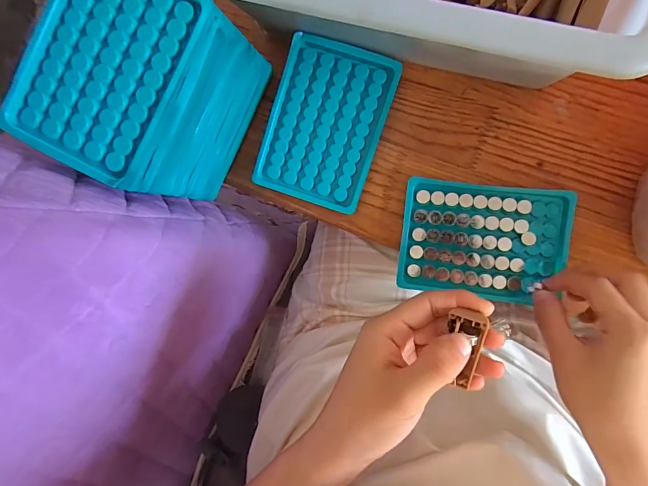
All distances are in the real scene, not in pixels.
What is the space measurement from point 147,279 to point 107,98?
0.117m

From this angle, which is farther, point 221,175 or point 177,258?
point 221,175

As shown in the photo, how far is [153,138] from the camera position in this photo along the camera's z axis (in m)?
0.256

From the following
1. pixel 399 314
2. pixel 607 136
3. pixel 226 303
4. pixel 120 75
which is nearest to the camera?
pixel 399 314

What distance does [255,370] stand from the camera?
466 millimetres

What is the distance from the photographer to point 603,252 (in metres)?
0.286

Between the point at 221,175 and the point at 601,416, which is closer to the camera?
the point at 601,416

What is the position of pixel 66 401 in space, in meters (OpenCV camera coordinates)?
(-0.158, 0.099, 0.253)

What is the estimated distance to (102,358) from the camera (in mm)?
261

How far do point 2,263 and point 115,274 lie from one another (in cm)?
6.0

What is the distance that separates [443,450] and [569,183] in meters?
0.225

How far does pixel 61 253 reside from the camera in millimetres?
211

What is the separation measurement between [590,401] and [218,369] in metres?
0.333

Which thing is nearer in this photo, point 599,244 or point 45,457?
point 45,457

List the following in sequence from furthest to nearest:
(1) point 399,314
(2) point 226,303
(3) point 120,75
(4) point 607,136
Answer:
(2) point 226,303 → (4) point 607,136 → (3) point 120,75 → (1) point 399,314

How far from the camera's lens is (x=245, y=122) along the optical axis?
0.339m

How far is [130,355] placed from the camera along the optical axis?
0.281 m

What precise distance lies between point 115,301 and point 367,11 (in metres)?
0.228

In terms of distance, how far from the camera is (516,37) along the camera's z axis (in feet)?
0.627

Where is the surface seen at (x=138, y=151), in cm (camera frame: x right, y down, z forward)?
(-11.5, -5.8, 25.2)

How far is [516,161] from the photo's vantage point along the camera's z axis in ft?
0.988

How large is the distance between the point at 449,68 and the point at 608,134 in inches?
5.37

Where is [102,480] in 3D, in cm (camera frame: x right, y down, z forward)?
(-17.0, 18.4, 31.3)
